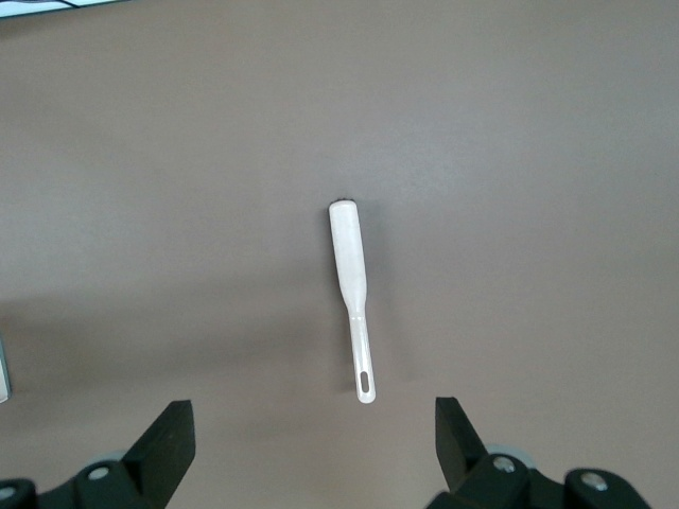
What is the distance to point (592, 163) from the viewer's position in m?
0.588

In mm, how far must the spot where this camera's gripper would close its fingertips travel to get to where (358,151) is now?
478

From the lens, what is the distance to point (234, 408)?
634 millimetres

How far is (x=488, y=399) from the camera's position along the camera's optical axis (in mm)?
627

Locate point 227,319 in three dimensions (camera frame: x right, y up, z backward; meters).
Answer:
(-0.173, -0.096, -0.620)

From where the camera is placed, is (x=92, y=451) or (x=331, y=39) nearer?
(x=331, y=39)

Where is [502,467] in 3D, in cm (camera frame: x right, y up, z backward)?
(4.0, -5.3, -10.2)

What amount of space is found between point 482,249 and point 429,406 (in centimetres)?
25.3

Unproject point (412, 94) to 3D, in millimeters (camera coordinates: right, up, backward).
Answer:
(99, 229, -582)

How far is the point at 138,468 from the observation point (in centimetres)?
11.3

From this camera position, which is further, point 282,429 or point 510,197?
point 282,429

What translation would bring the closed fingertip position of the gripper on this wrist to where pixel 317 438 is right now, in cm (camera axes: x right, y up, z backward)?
(-2.7, -22.5, -47.4)

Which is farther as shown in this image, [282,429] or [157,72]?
[282,429]

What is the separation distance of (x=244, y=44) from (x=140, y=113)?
7.11 inches

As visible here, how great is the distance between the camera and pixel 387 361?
0.623m

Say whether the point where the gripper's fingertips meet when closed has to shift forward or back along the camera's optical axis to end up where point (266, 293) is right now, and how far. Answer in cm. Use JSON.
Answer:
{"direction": "forward", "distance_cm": 45.1}

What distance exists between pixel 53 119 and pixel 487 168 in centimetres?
63.4

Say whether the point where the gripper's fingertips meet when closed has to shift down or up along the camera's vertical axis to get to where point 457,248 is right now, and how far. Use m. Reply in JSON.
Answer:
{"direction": "up", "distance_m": 0.071}

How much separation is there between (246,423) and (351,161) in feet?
1.415

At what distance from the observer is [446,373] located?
0.624 meters

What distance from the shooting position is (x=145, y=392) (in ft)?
2.077

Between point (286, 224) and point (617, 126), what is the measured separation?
19.54 inches

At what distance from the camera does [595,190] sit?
592 mm

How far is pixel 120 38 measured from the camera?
1.898ft

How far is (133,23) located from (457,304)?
0.619m
